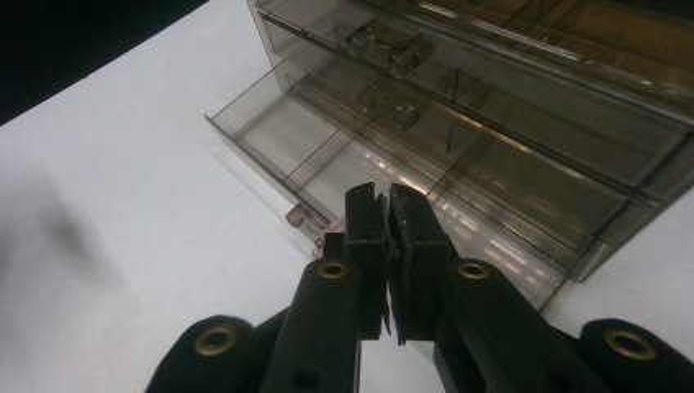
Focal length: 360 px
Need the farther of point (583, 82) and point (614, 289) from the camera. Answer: Point (614, 289)
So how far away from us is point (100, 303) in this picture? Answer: 21.1 centimeters
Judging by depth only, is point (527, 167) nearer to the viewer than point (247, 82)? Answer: Yes
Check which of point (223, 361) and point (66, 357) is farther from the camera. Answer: Point (66, 357)
